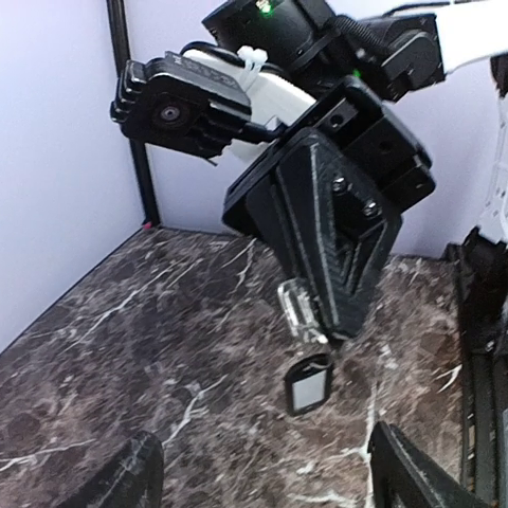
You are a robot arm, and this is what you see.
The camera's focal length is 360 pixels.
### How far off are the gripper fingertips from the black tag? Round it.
4cm.

